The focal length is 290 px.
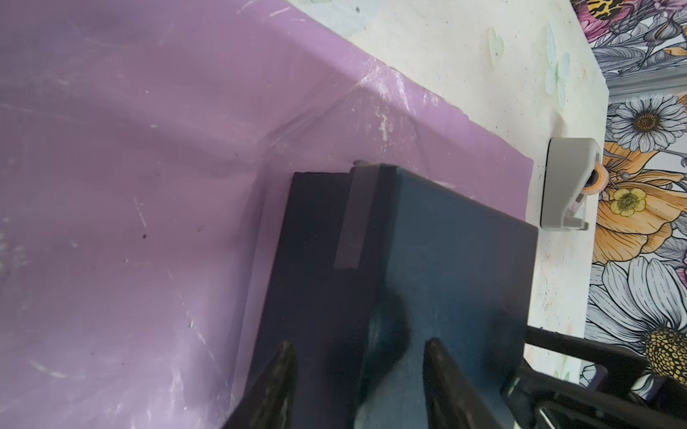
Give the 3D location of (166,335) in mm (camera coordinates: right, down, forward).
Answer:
(-71, 46, 128)

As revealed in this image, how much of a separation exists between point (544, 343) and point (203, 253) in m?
0.197

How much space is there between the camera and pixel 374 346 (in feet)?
0.297

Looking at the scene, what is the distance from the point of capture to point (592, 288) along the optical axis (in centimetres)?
63.6

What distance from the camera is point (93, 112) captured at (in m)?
0.106

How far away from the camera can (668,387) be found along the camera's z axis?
0.147 metres

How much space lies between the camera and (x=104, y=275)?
0.373ft

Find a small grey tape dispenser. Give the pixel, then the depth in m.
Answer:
(569,184), 0.357 m

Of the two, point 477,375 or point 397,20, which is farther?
point 397,20

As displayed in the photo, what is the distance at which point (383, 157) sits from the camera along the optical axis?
0.192m

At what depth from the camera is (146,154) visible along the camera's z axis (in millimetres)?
116

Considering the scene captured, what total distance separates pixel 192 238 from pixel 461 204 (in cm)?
11.3

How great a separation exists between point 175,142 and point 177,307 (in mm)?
64

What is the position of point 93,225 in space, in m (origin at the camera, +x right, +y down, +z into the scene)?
(-0.088, 0.003, 0.110)

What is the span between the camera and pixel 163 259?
12.4cm

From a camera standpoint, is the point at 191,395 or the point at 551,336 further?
the point at 551,336

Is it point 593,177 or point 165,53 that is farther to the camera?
point 593,177

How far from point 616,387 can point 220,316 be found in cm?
21.9
